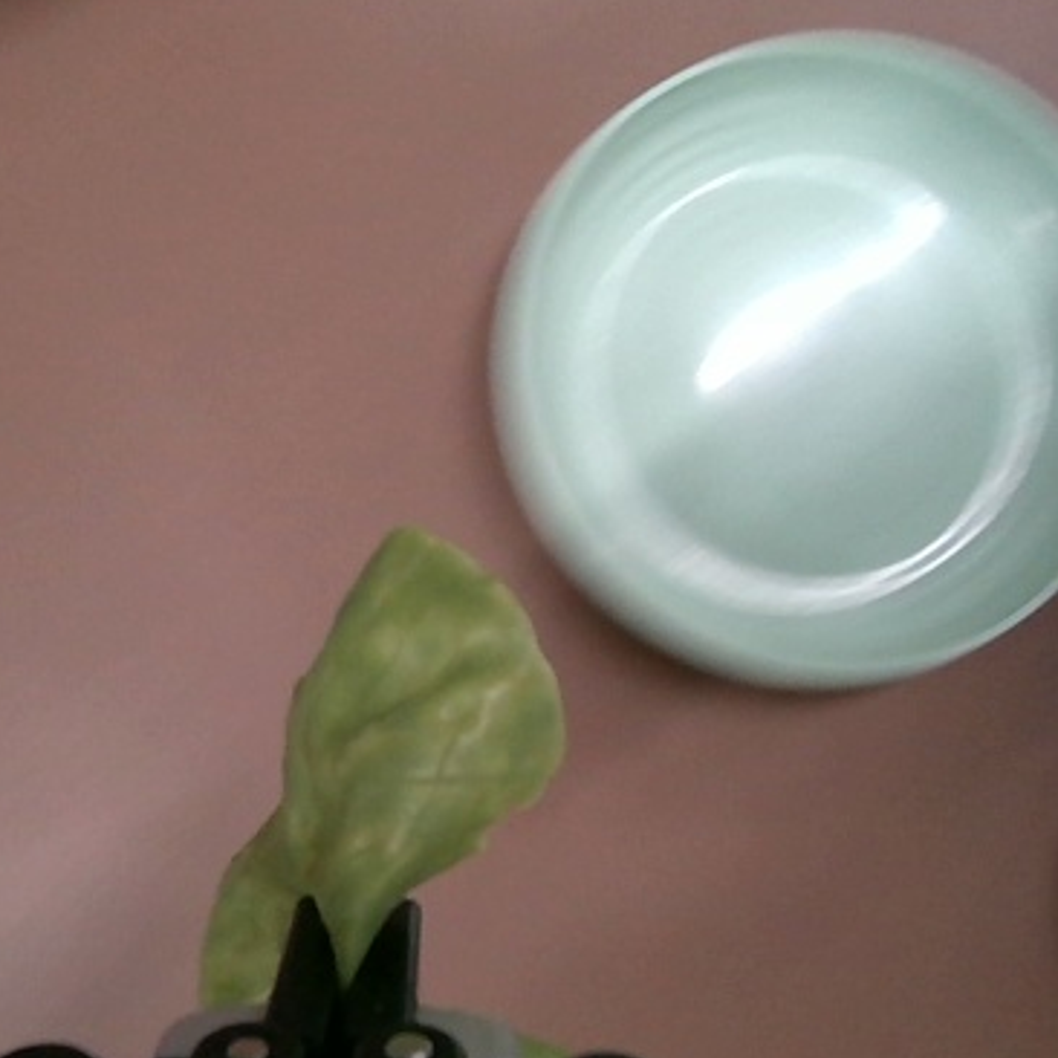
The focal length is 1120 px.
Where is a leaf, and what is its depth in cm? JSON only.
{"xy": [394, 764], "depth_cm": 14.9}
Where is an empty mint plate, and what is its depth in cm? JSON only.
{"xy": [828, 345], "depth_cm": 35.4}
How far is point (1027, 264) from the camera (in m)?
0.35
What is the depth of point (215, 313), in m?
0.37
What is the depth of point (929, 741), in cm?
35.7
